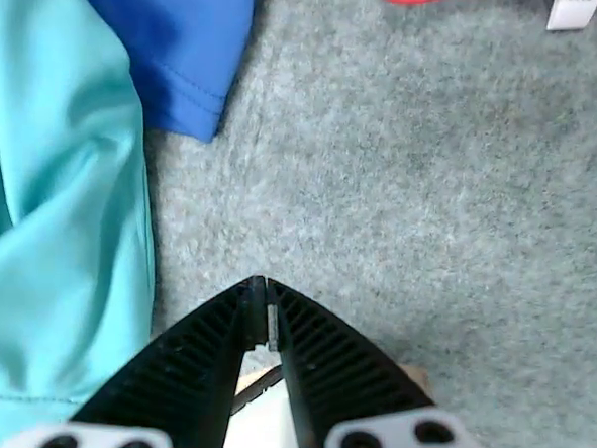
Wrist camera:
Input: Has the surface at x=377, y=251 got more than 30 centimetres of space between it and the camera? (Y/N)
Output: N
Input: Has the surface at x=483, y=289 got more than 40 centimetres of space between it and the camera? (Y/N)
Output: N
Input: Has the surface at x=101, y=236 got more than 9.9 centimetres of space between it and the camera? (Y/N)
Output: Y
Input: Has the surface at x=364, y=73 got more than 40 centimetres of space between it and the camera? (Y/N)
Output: N
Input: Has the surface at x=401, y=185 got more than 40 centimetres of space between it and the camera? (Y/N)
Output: N
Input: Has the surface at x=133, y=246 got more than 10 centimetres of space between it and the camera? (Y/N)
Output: Y
